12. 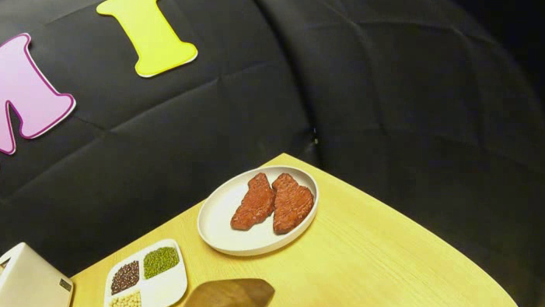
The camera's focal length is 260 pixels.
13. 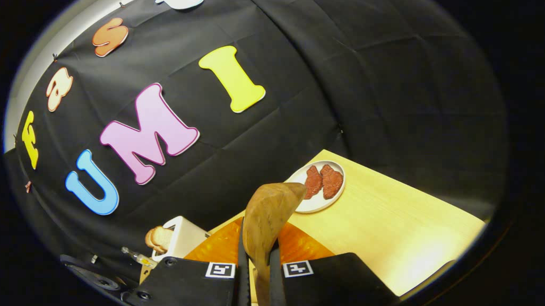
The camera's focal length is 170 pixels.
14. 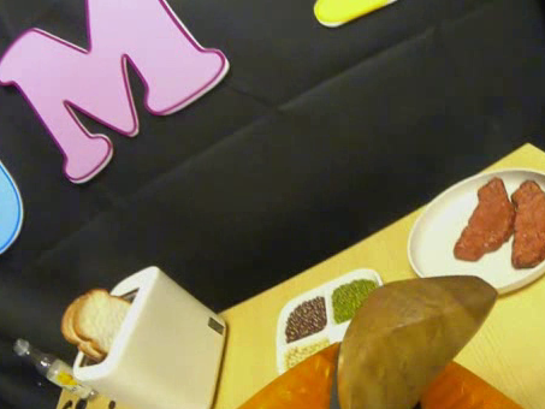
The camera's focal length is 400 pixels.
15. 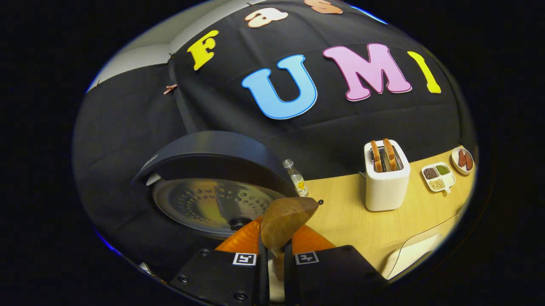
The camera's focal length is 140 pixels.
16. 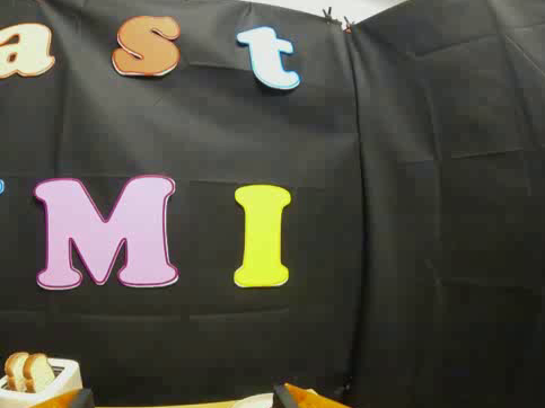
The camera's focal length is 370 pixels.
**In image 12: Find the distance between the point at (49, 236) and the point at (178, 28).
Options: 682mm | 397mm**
682mm

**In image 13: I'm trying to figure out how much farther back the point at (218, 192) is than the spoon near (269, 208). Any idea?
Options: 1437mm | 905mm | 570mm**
570mm

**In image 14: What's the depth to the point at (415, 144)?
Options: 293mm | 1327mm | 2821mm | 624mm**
624mm

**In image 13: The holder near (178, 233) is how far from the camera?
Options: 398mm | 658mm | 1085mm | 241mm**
398mm

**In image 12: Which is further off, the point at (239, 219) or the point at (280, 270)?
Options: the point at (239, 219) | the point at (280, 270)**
the point at (239, 219)

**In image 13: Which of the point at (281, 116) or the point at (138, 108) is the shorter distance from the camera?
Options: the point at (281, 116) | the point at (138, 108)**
the point at (138, 108)

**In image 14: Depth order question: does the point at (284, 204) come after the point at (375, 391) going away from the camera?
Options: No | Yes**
Yes

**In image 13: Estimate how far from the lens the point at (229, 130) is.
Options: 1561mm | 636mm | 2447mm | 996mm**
636mm

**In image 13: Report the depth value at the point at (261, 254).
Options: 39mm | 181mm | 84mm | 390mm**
84mm

